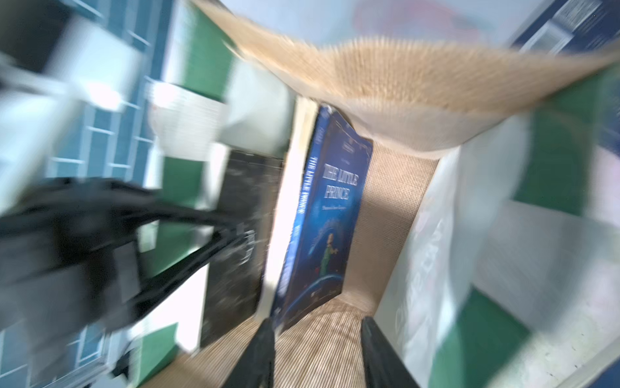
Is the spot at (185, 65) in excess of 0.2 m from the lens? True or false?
false

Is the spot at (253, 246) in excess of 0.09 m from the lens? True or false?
true

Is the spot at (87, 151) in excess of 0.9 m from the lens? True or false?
false

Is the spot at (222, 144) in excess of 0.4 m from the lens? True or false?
false

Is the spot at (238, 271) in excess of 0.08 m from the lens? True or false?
true

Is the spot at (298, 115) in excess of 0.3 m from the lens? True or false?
false

